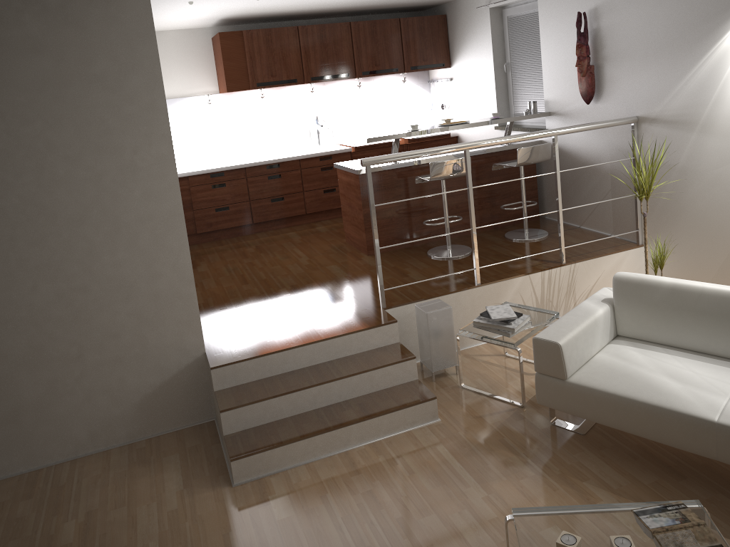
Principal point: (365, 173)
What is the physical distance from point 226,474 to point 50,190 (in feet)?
6.05

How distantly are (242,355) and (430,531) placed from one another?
1.52m

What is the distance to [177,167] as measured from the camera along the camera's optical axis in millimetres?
7199

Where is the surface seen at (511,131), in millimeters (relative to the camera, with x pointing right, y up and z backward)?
(1410, 407, -6007)

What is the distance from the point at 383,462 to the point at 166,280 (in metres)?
1.64

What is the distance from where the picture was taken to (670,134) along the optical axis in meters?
4.64

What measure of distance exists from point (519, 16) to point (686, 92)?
231 centimetres

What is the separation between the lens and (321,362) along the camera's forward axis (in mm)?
3910

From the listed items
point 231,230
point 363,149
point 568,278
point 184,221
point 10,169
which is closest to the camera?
point 10,169

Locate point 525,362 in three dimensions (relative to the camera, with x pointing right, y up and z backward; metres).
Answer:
(1.09, -1.29, -4.25)

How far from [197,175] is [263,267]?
160 centimetres

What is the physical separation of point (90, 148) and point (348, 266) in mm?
2481

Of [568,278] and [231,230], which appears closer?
[568,278]

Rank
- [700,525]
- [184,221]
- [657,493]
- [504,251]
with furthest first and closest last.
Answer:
[504,251]
[184,221]
[657,493]
[700,525]

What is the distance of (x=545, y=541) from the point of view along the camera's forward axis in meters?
2.33

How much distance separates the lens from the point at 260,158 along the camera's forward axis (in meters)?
7.16

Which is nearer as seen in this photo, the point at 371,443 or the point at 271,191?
the point at 371,443

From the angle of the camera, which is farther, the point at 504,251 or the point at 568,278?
the point at 504,251

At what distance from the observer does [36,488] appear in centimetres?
344

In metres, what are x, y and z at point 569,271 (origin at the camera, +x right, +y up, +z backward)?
(1.58, -0.75, -4.83)

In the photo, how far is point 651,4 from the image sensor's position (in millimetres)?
4620

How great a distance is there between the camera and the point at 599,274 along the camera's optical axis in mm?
4932

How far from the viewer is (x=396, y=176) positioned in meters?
5.63
